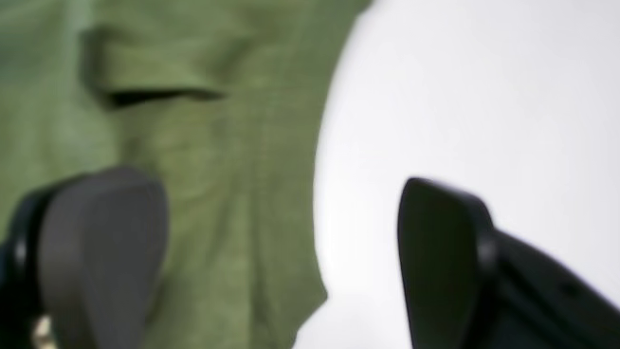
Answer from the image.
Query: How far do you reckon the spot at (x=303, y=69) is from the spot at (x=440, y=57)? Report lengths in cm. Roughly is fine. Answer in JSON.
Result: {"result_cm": 7}
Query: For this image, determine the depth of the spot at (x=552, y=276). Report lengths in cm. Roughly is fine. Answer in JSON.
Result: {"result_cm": 8}
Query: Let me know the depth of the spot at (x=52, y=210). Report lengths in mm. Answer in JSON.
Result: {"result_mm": 79}
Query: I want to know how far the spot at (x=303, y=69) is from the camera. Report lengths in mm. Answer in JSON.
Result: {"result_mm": 250}
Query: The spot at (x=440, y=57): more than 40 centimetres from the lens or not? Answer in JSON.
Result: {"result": false}
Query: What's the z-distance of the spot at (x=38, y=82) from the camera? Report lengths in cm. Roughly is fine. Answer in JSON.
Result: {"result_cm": 23}
